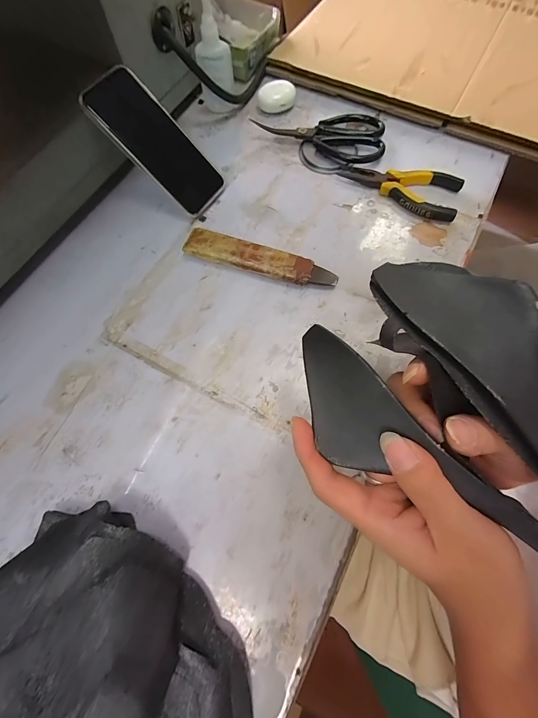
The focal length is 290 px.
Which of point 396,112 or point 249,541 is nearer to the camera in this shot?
point 249,541

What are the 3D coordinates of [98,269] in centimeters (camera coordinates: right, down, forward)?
(-21.6, -11.3, 37.4)

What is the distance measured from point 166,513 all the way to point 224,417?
0.10 m

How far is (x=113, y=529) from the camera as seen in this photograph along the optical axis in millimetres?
239

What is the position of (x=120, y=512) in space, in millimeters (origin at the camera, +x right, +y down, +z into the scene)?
(-140, 144, 276)

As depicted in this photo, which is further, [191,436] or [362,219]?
[362,219]

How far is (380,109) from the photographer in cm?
44.2

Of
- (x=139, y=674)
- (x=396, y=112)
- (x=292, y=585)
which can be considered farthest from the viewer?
(x=396, y=112)

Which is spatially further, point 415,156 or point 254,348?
point 415,156

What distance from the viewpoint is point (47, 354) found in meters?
0.33

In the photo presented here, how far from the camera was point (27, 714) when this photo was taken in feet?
0.64

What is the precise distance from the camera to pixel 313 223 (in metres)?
0.39

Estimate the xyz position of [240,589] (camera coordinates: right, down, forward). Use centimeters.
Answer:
(-2.5, 20.0, 25.6)

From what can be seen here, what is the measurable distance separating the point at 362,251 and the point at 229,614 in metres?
0.40

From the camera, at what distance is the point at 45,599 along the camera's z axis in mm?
219

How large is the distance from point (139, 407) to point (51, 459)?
95 mm

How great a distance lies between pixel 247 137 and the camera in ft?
1.45

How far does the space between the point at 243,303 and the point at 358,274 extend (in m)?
0.14

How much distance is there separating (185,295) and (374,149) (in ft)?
1.10

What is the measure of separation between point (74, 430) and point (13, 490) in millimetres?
74

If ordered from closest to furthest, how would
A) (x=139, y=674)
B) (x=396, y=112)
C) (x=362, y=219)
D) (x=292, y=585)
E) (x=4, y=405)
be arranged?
(x=139, y=674)
(x=292, y=585)
(x=4, y=405)
(x=362, y=219)
(x=396, y=112)

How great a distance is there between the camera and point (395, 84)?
42.6 centimetres

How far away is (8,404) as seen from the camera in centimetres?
31.5
